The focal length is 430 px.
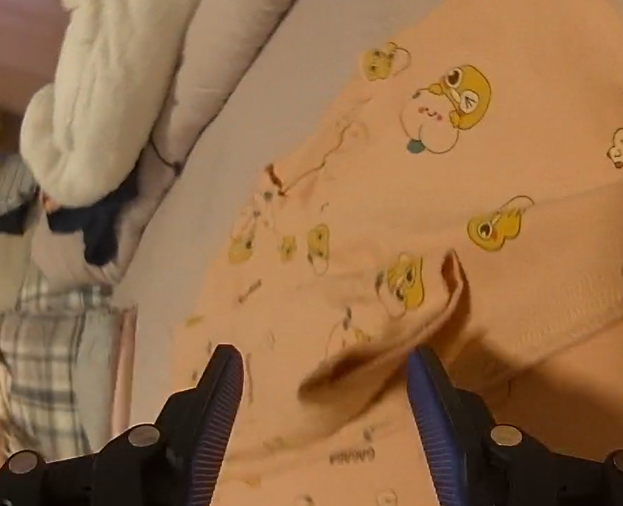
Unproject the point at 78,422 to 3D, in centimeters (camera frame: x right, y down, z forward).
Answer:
(-50.2, 36.5, 76.7)

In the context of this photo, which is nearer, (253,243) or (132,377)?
(253,243)

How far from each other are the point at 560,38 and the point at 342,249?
0.460 ft

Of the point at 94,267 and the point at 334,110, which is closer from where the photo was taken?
the point at 334,110

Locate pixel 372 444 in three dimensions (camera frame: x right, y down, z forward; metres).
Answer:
(0.026, 0.083, 0.171)

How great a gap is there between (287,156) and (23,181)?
4.610 feet

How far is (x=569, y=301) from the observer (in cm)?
10.7

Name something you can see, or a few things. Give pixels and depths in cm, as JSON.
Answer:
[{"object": "garment", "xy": [537, 256], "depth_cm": 11.9}]

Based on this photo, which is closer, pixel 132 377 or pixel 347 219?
pixel 347 219

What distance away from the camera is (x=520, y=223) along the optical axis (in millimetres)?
126

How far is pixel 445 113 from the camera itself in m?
0.174

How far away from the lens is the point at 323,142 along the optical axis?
26.2cm

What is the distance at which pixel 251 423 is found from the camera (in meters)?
0.238

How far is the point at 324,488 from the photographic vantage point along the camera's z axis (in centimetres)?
18.8

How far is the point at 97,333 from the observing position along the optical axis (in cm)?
66.2

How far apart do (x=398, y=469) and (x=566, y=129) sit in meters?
0.143

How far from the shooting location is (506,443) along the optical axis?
0.073 meters

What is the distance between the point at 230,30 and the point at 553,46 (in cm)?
37.3
